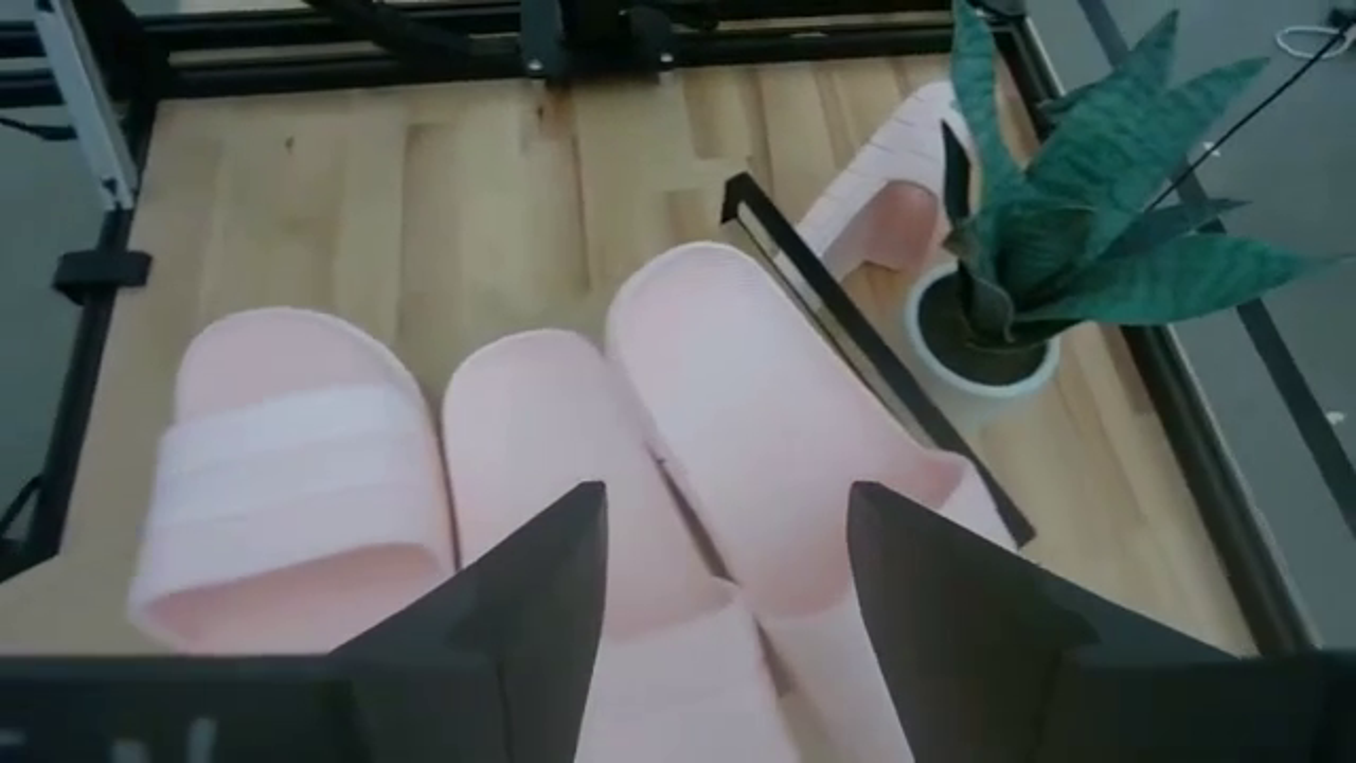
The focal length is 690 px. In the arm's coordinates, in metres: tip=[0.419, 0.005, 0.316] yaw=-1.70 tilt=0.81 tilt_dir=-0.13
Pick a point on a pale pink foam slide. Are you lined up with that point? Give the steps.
Pale pink foam slide: pixel (299, 526)
Spot straight below the gripper: (707, 615)
Error right in the picture ≈ -0.137 m
Error up in the picture ≈ 0.028 m
Picture right, in the arm's axes = (cos(yaw), sin(yaw)) = (cos(-1.70), sin(-1.70)) = (-0.129, -0.992)
Picture up, in the arm's axes = (-sin(yaw), cos(yaw)) = (0.992, -0.129)
Move = error right × picture right + error up × picture up = -0.137 × (-0.129, -0.992) + 0.028 × (0.992, -0.129) = (0.045, 0.132) m
Goal = tip + move = (0.419, 0.005) + (0.045, 0.132) = (0.464, 0.137) m
Distance to move = √(0.045² + 0.132²) = 0.139 m
Lined up (within 0.02 m)? 0.139 ≥ 0.02, so no
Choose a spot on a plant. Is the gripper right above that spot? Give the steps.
Plant: pixel (1075, 257)
Spot straight below the gripper: (707, 615)
Error right in the picture ≈ 0.185 m
Error up in the picture ≈ 0.172 m
Picture right, in the arm's axes = (cos(yaw), sin(yaw)) = (cos(-1.70), sin(-1.70)) = (-0.129, -0.992)
Picture up, in the arm's axes = (-sin(yaw), cos(yaw)) = (0.992, -0.129)
Move = error right × picture right + error up × picture up = 0.185 × (-0.129, -0.992) + 0.172 × (0.992, -0.129) = (0.147, -0.206) m
Goal = tip + move = (0.419, 0.005) + (0.147, -0.206) = (0.566, -0.201) m
Distance to move = √(0.147² + (-0.206)²) = 0.253 m
Lined up (within 0.02 m)? 0.253 ≥ 0.02, so no
